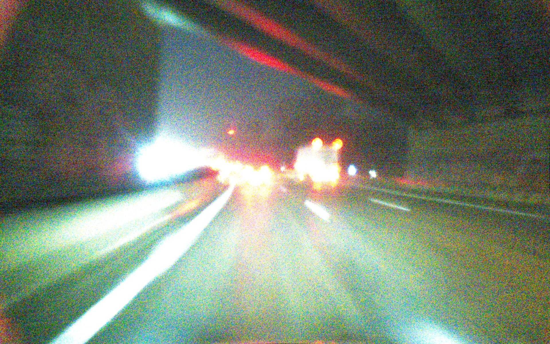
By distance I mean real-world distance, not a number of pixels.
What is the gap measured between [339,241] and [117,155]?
18.6 feet

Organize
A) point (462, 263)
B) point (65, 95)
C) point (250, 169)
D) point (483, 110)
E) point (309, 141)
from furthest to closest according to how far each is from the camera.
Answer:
point (309, 141), point (250, 169), point (483, 110), point (65, 95), point (462, 263)

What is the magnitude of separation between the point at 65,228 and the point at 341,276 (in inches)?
163

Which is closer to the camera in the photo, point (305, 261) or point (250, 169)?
point (305, 261)

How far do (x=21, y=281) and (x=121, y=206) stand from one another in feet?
14.7

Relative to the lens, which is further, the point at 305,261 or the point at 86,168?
the point at 86,168

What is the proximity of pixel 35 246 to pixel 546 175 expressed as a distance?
23232 millimetres

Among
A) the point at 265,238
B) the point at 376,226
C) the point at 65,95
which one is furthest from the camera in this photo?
the point at 376,226

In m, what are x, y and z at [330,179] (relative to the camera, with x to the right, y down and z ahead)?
(5.50, 1.04, 50.23)

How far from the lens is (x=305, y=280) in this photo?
6234 millimetres

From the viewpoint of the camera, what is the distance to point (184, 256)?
8.03 metres

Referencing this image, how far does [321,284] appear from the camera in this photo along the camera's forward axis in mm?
6055

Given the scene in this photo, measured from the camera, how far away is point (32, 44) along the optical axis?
22.4ft

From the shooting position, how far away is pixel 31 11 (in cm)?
681

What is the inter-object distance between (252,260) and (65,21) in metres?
5.12

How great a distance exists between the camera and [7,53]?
630cm

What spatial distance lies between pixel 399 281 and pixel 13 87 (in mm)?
5928

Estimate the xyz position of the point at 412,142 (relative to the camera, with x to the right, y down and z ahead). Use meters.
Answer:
(11.99, -2.33, 41.60)

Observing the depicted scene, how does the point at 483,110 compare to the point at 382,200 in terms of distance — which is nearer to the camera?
the point at 382,200

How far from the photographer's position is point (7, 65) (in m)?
6.34

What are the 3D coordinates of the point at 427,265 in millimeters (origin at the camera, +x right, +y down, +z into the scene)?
(2413, 1487, 7545)

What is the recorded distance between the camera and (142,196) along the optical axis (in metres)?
11.6

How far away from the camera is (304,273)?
671 cm
